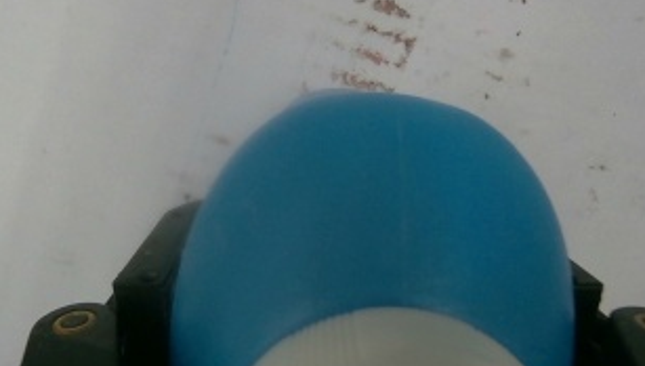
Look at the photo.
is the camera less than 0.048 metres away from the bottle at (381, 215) Nope.
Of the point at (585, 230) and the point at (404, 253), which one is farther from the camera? The point at (585, 230).
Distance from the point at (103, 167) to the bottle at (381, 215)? 0.182 metres.
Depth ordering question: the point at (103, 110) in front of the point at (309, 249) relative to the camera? Nope.
